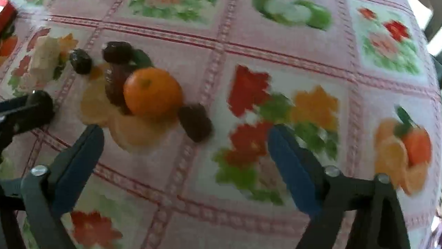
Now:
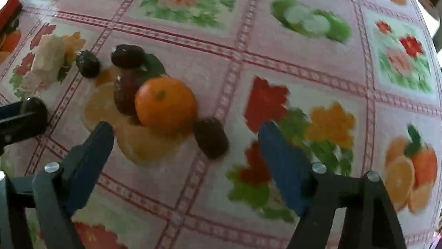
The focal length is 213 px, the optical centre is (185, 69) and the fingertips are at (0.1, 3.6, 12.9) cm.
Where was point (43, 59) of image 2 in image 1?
[39, 59]
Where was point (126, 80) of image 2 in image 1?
[116, 74]
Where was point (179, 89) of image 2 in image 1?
[165, 79]
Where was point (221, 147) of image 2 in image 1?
[206, 131]
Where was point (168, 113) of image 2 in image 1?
[155, 101]
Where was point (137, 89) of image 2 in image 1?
[125, 80]
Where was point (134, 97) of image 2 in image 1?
[122, 88]
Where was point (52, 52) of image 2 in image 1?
[48, 52]
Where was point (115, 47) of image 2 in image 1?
[106, 44]
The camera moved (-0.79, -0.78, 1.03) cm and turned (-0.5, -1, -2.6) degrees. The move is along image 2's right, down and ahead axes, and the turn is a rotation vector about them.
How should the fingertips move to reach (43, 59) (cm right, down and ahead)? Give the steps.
Same point in image 1: (39, 59)
Lens distortion: too large to triangulate
Estimated depth ≈ 14.9 cm
Right of the camera ≈ -11.8 cm
Down from the camera ≈ -0.8 cm
Offset = (right, down, depth) − fingertips = (-11.8, -0.8, 14.9) − (0.1, 3.6, 12.9) = (-11.9, -4.4, 2.0) cm
If I closed now, would that point be between the fingertips? no
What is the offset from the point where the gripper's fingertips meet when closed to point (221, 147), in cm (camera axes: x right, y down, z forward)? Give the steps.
Same point in image 1: (206, 131)
Lens distortion: too large to triangulate
Estimated depth ≈ 11.5 cm
Right of the camera ≈ 2.1 cm
Down from the camera ≈ 4.5 cm
Offset = (right, down, depth) − fingertips = (2.1, 4.5, 11.5) − (0.1, 3.6, 12.9) = (2.0, 0.9, -1.4) cm
If I closed now, would that point be between the fingertips? yes
